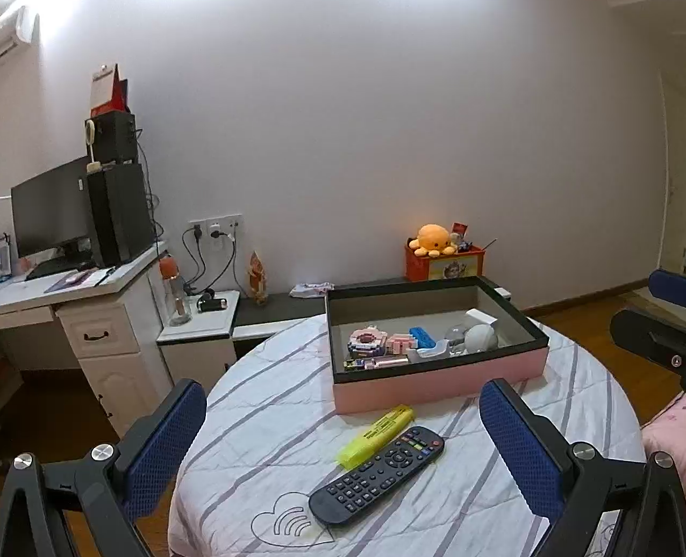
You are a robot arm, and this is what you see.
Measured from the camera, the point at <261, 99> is 1.22 meters away.
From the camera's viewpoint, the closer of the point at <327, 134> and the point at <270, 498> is the point at <270, 498>.
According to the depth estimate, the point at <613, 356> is 1.37 meters from the camera.
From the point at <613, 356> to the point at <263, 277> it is 1.93 meters.
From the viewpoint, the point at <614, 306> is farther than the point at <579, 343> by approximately 0.32 meters.
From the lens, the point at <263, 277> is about 1.39 meters away.
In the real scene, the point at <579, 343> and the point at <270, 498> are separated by 1.96 meters, point to point.
